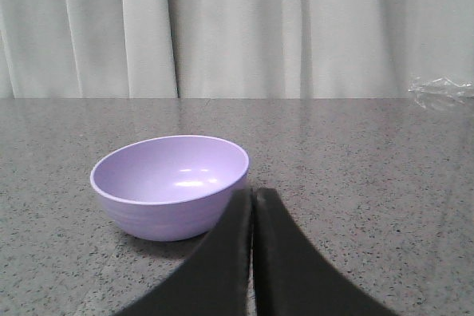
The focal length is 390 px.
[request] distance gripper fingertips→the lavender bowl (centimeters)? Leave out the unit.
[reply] 27.7
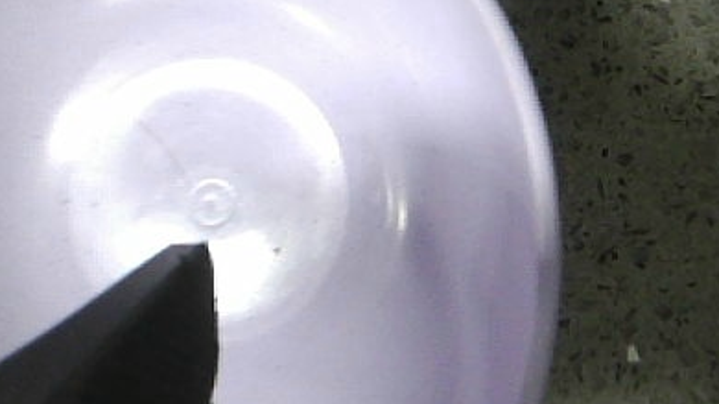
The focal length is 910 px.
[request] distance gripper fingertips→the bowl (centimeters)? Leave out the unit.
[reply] 8.4
